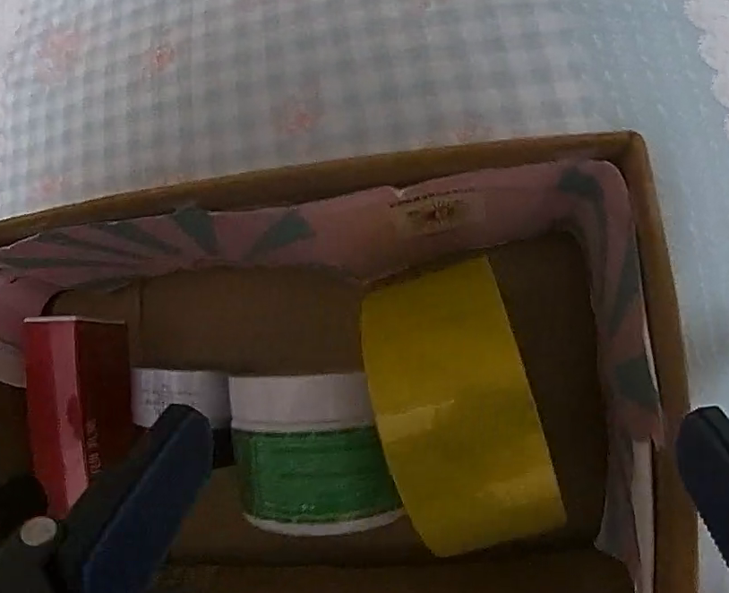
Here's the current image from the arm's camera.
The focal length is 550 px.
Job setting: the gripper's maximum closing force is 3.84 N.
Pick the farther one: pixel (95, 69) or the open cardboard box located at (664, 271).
pixel (95, 69)
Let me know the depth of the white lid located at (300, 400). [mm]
177
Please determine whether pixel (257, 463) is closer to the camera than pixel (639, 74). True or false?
true
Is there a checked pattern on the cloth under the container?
Yes, it is checked
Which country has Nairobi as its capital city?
Kenya
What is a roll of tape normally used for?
Sticking or sealing things
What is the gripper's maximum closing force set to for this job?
3.84 N
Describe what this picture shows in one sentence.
An open cardboard box on a checked cloth holds several items, with dark gripper fingers at the edges of the view.
